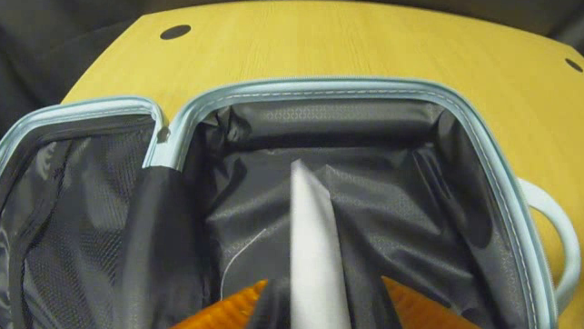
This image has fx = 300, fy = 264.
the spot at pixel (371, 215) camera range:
19.8 centimeters
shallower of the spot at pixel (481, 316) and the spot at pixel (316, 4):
the spot at pixel (481, 316)
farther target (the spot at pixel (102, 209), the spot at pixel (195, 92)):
the spot at pixel (195, 92)
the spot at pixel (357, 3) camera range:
46.3 centimeters
